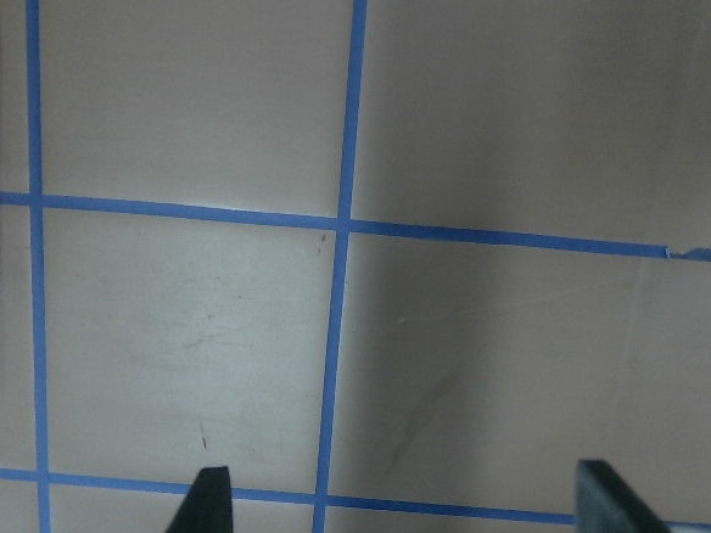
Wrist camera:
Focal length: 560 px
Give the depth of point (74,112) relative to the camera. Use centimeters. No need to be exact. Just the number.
42
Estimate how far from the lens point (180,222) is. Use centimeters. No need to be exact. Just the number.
43
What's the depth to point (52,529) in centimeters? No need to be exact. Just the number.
48
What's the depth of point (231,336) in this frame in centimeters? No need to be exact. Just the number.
45
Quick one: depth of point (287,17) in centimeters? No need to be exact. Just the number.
40
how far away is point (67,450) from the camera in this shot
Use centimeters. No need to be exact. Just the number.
47
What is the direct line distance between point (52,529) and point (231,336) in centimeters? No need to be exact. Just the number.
24
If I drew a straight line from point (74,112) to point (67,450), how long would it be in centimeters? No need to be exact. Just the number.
28
